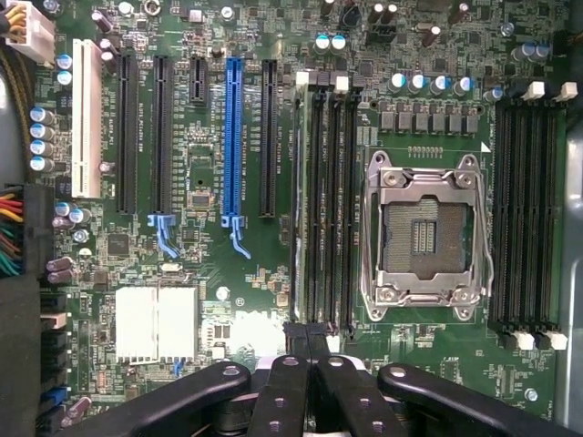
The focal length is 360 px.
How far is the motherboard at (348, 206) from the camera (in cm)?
21.7
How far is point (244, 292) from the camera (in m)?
0.21
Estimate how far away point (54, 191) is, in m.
0.20
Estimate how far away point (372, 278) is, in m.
0.22
